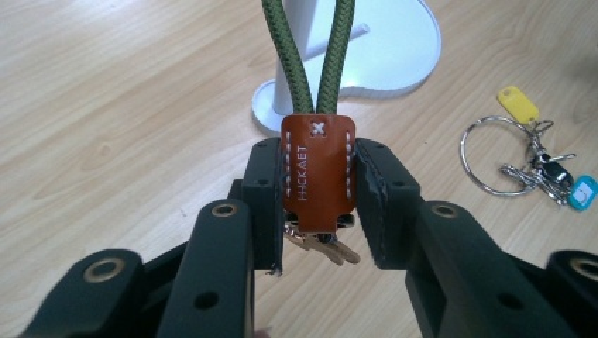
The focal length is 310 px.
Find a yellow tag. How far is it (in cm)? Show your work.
Pixel: (514, 100)
Edges: (502, 89), (533, 120)
Size in the image = √((533 − 502)² + (120 − 89)²) = 44 px
Physical size ≈ 4.7 cm
Distance = focal length × physical size ÷ size in the image = 310 × 4.7 ÷ 44 = 33.1 cm
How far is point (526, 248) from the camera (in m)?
0.288
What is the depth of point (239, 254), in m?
0.062
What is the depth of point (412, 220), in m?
0.081
